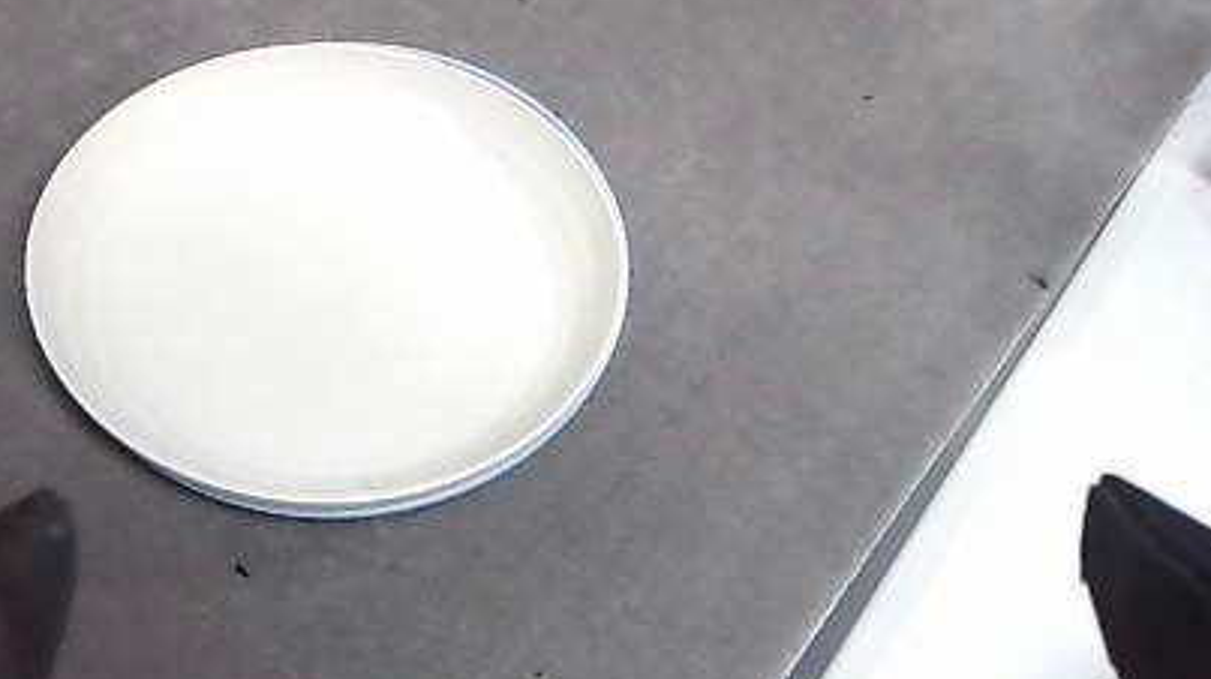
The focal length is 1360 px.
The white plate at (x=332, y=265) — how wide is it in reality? It's about 21.1 cm across.
